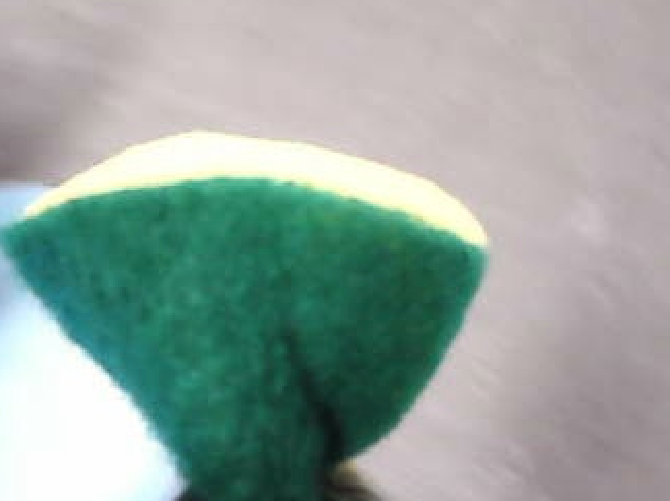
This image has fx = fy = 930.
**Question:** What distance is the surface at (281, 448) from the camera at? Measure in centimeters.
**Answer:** 10.3cm.

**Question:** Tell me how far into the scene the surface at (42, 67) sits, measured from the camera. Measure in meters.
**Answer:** 0.506m.

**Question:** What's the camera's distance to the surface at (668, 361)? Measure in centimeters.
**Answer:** 41.8cm.

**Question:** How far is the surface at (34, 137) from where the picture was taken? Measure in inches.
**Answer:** 18.9in.

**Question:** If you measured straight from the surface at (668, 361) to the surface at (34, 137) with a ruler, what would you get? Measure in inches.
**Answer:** 12.9in.

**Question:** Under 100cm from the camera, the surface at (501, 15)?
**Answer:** Yes.

